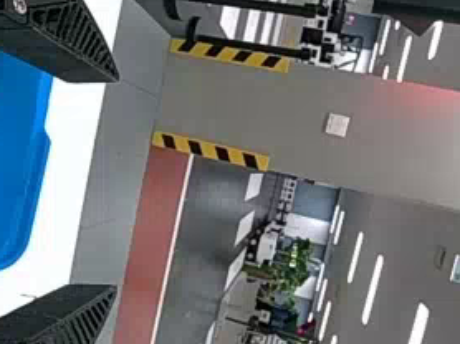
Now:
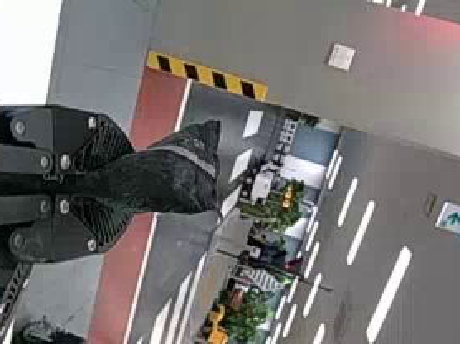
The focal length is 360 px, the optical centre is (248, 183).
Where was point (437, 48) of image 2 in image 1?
[427, 112]
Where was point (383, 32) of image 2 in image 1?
[374, 100]
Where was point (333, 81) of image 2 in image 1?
[331, 147]
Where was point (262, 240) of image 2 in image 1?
[271, 303]
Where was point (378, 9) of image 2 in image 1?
[367, 80]
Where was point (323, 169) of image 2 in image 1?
[327, 225]
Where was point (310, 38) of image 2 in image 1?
[306, 110]
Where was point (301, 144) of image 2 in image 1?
[303, 201]
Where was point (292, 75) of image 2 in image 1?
[292, 144]
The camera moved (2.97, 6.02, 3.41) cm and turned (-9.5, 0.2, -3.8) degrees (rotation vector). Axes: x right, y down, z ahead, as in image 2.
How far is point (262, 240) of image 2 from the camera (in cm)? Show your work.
Same point in image 1: (271, 303)
Lens distortion: small
Corrected for the turn = (271, 303) rotated by (9.5, -0.2, 3.8) degrees = (263, 241)
Disparity in x = 263 - 262 = 1 px, too small to triangulate
Estimated depth ≈ 1232.2 cm
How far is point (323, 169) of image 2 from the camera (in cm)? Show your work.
Same point in image 1: (327, 225)
Lens distortion: small
Corrected for the turn = (327, 225) rotated by (9.5, -0.2, 3.8) degrees = (324, 170)
Disparity in x = 324 - 323 = 1 px, too small to triangulate
Estimated depth ≈ 1441.2 cm
